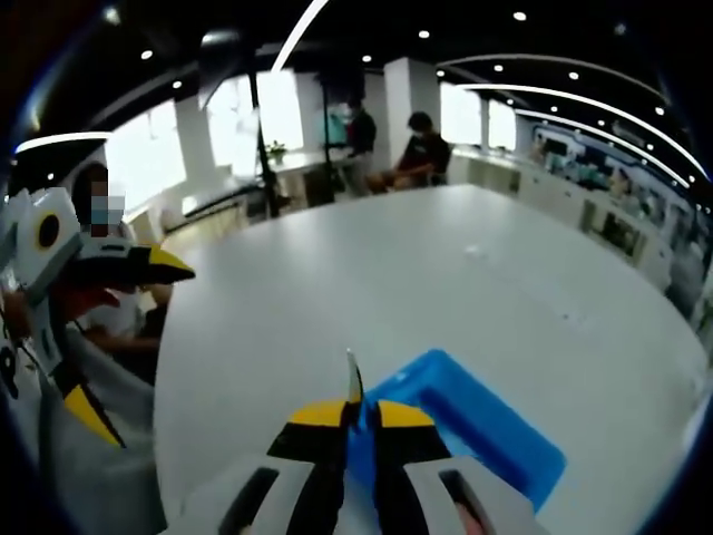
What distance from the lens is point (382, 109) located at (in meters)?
3.028

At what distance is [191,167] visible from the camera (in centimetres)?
266.8

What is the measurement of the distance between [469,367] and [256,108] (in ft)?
2.745

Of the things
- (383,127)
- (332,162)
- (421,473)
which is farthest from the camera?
(383,127)

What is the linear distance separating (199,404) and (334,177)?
2054 millimetres

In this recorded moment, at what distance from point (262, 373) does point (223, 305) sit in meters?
0.169

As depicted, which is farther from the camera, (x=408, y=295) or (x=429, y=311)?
(x=408, y=295)

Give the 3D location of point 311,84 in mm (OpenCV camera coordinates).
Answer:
(-745, -3096, 2616)

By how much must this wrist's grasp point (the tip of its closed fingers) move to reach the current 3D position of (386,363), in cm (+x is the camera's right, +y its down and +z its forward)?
(2.6, 2.8, 13.0)

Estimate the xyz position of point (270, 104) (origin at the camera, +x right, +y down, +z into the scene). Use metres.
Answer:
(-1.329, -2.679, 2.567)

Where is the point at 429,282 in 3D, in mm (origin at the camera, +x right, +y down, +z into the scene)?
(113, -3, 370)

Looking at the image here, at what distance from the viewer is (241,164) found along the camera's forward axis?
0.692 m

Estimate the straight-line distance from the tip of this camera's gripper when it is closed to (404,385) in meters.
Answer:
0.087

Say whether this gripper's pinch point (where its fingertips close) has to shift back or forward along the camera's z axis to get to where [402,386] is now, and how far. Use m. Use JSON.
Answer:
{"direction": "forward", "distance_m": 0.071}

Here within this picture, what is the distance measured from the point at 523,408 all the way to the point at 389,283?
267mm

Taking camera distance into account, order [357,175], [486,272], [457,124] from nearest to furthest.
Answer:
[486,272], [357,175], [457,124]

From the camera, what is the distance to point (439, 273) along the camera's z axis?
390 mm

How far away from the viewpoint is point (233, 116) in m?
2.483

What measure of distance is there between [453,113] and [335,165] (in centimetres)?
326.7

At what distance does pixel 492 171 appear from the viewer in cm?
244.5

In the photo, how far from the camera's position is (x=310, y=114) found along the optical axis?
9.575 ft

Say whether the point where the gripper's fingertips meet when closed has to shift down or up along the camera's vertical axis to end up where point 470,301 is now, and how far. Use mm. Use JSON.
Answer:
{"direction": "up", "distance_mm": 36}

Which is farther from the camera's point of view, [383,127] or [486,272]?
[383,127]

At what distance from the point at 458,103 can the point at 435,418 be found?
495.5 centimetres

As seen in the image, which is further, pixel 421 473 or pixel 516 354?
pixel 516 354

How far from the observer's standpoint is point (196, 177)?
2.787 metres

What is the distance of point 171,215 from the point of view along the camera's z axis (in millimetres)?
2853
